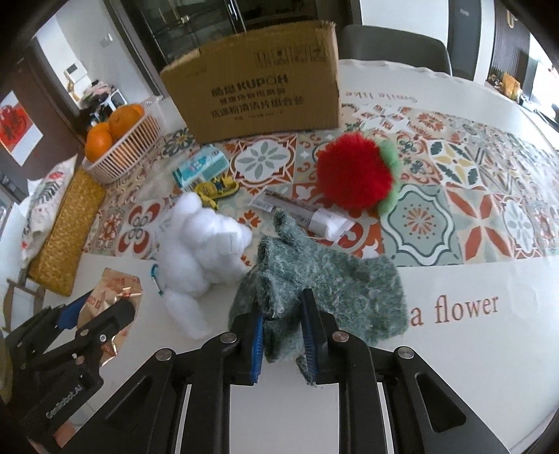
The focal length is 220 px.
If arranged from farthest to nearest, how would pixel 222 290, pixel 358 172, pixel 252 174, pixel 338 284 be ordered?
pixel 252 174 → pixel 222 290 → pixel 358 172 → pixel 338 284

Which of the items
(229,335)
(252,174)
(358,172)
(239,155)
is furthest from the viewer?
(239,155)

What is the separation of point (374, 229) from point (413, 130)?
196mm

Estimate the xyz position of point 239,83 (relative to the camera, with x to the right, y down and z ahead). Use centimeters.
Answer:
(-5.4, -19.5, 21.2)

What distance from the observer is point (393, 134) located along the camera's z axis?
0.250 m

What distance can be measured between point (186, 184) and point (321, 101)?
0.200 metres

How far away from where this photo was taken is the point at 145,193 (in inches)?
11.80

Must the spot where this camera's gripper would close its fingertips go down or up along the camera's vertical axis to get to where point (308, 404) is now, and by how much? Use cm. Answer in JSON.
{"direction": "down", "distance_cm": 9.8}

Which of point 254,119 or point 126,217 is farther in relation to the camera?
point 126,217

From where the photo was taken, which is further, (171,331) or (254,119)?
(254,119)

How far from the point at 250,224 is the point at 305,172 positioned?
89 mm

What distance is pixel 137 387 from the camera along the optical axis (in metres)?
0.046

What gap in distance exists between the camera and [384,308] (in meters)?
0.126

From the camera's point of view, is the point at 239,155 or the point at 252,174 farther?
the point at 239,155

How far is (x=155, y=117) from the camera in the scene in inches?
13.62

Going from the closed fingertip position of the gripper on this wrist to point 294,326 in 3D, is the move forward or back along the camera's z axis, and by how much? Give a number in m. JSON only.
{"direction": "back", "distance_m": 0.019}

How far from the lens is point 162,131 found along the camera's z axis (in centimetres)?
39.0

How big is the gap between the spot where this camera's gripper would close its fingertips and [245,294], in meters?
0.026

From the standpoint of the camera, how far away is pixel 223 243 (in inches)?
6.34

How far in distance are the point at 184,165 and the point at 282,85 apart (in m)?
0.165

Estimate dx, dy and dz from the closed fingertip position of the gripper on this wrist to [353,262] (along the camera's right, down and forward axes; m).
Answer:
(0.047, -0.022, 0.012)

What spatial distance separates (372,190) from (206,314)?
0.192 meters

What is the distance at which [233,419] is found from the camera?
0.140 meters

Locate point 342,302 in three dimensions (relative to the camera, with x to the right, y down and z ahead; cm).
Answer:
(3.8, 4.0, 12.9)

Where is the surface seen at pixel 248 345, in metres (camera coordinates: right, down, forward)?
(-0.013, 0.040, 0.074)

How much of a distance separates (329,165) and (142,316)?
0.865 feet

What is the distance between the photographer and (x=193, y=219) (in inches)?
6.49
